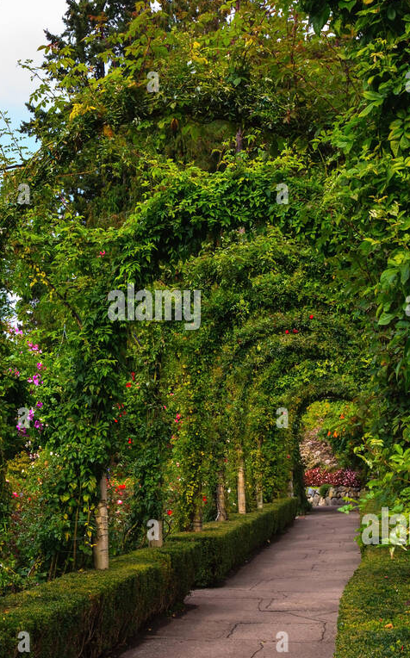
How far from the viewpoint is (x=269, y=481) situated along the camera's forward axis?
68.7 ft

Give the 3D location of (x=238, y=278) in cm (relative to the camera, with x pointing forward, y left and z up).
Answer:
(992, -41, 63)

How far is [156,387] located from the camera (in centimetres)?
955

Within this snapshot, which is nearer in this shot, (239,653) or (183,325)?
(239,653)

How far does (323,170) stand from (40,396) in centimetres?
332

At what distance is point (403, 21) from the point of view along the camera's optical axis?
3.23 m

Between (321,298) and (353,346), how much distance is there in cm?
148

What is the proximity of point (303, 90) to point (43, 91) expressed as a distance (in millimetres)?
2162

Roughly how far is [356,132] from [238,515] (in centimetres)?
1382

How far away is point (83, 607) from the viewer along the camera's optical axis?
6.17 metres

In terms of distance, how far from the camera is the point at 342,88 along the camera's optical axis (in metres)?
6.39

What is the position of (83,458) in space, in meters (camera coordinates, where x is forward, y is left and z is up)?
(7.23, 1.13, -1.21)

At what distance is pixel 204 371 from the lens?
37.7 feet

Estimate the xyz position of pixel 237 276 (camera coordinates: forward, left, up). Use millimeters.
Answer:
(9838, -396, 643)

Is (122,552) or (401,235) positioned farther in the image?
(122,552)

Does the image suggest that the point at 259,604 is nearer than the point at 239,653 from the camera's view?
No

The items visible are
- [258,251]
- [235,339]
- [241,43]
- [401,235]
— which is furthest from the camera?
[235,339]

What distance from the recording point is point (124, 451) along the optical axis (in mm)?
7681

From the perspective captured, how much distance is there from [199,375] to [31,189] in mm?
5655

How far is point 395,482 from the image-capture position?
330cm

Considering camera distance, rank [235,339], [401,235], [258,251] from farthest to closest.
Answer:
[235,339] → [258,251] → [401,235]

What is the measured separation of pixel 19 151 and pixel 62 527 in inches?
136

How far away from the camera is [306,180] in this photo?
7.10 metres
